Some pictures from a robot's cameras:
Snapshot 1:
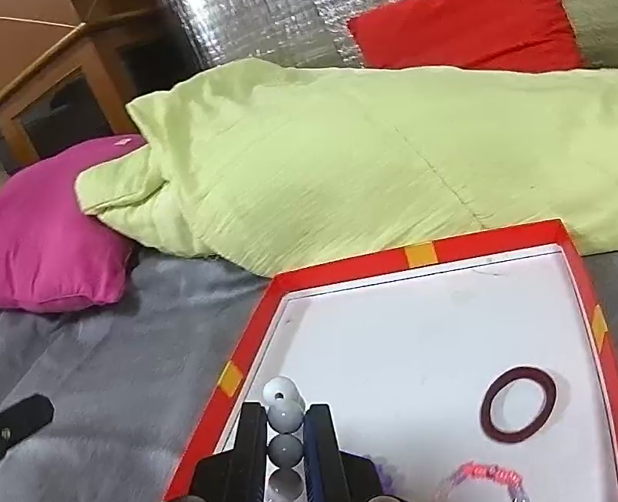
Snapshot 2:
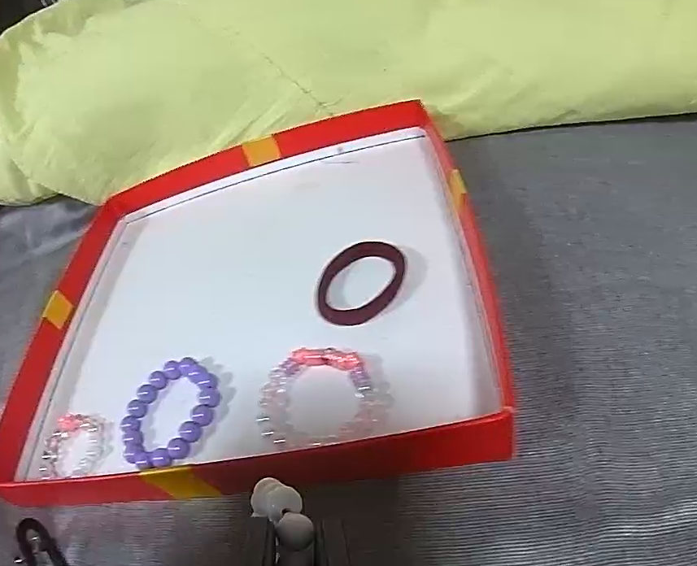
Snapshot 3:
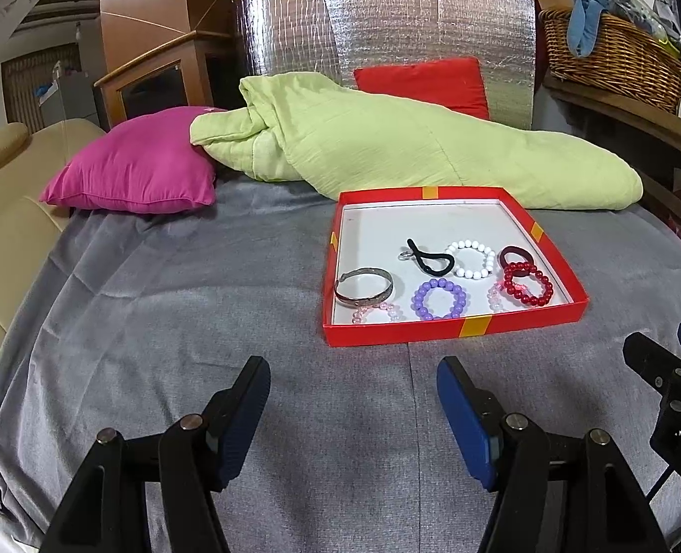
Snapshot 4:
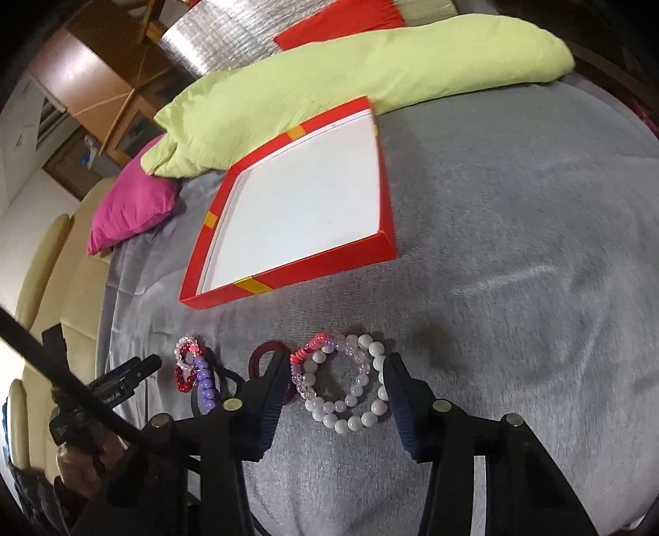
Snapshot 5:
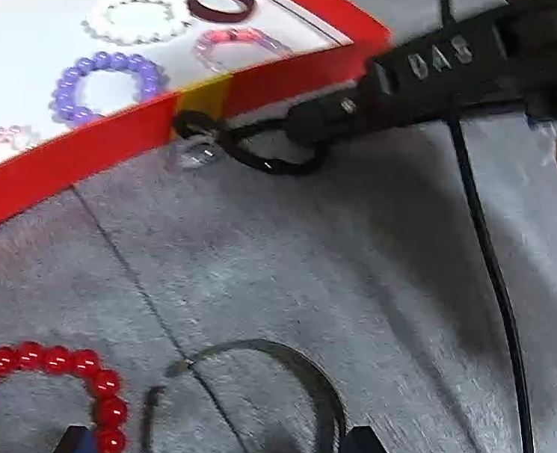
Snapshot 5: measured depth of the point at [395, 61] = 130 millimeters.
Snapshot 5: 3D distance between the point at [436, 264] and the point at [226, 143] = 105 millimeters.
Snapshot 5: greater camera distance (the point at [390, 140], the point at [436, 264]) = The point at [390, 140].
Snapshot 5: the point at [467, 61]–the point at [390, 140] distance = 118 millimeters.
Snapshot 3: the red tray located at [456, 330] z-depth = 256 millimeters.
